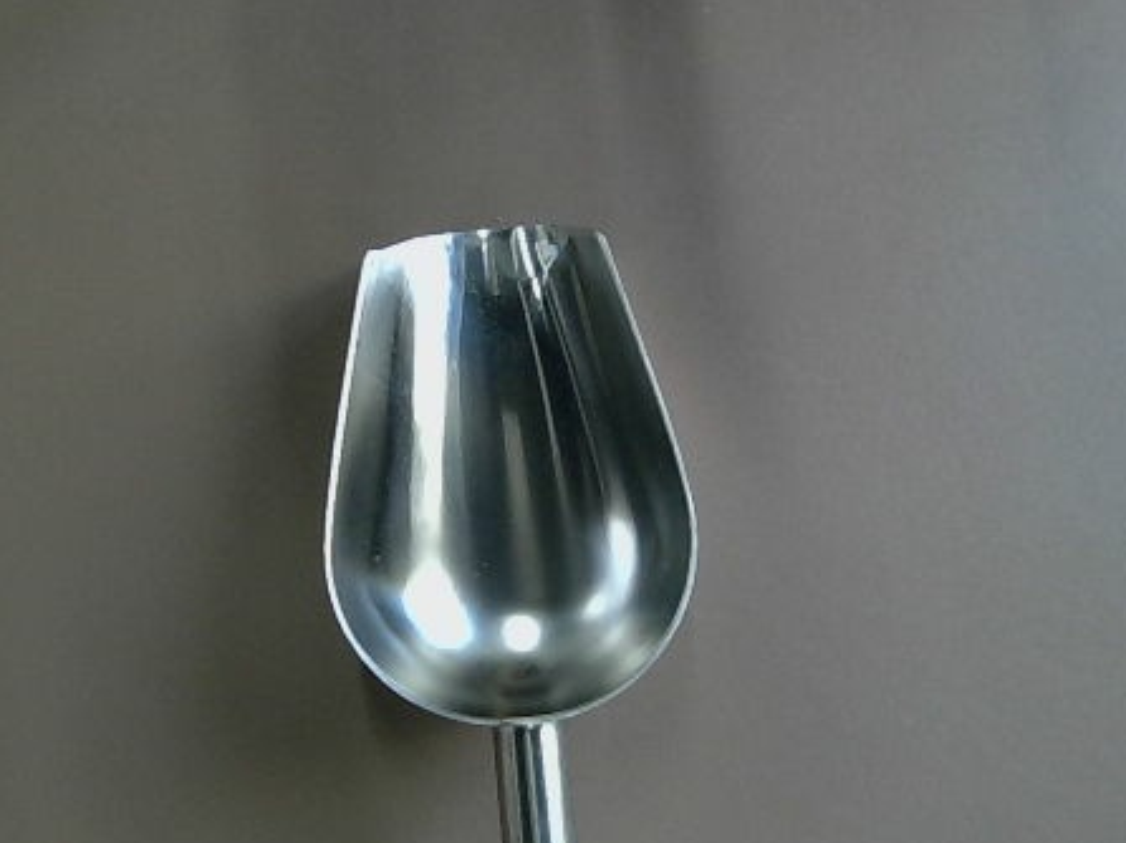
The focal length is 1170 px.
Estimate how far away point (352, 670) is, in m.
0.343
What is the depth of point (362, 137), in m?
0.355
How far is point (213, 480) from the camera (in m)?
0.349
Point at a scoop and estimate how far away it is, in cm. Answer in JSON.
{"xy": [511, 508], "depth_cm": 31.0}
